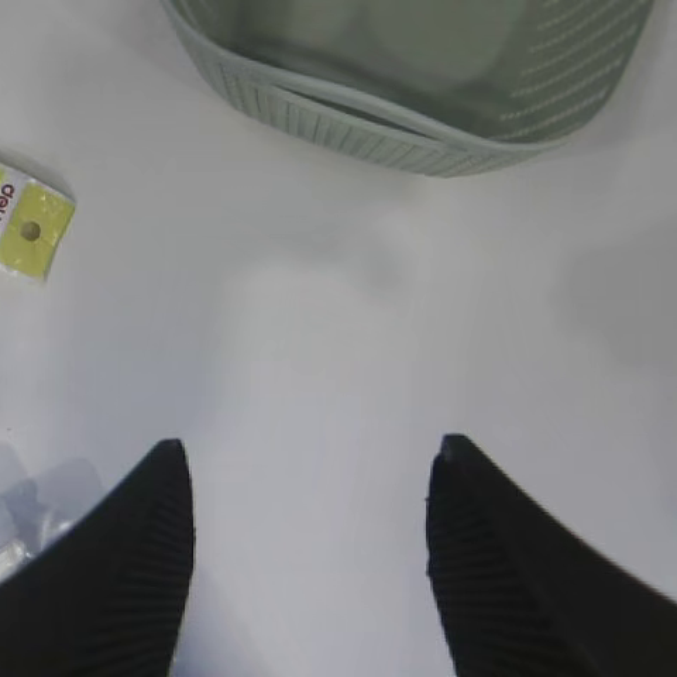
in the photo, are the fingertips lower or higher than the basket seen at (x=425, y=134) lower
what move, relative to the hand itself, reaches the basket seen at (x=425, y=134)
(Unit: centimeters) 3.7 cm right; 3.7 cm up; 10.5 cm forward
